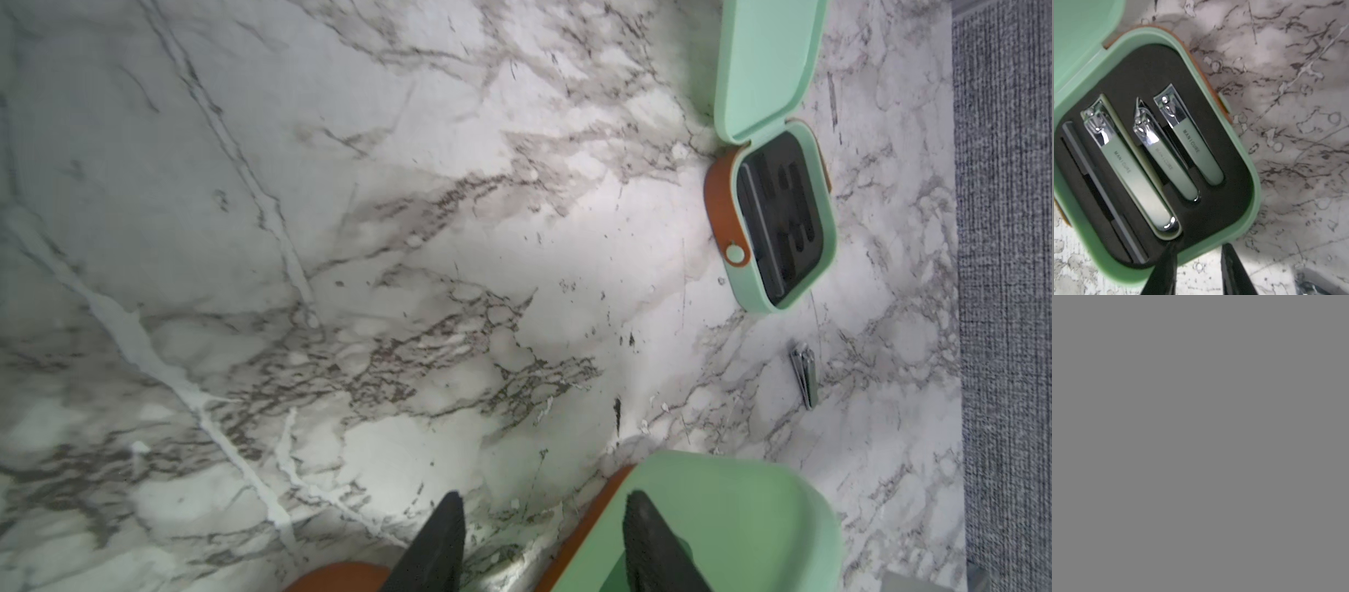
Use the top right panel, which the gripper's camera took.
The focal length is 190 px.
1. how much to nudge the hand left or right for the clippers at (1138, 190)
Left 3.6 cm
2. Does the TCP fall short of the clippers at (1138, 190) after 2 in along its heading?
No
